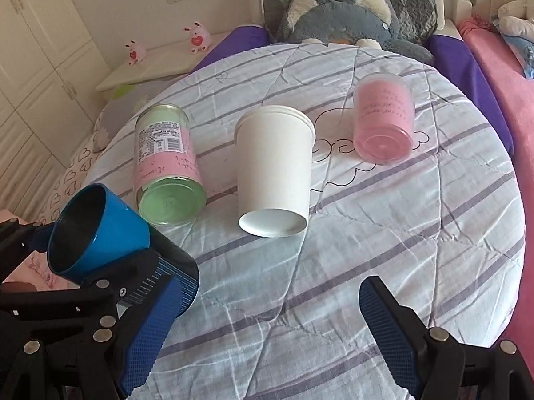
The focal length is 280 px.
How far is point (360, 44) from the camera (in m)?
0.71
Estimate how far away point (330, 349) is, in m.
0.17
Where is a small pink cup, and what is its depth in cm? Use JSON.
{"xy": [383, 129], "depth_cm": 20.8}
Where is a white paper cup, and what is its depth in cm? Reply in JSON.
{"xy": [274, 139], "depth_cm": 21.0}
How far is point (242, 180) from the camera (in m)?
0.21
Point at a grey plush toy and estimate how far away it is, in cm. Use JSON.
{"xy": [363, 19], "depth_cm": 68.8}
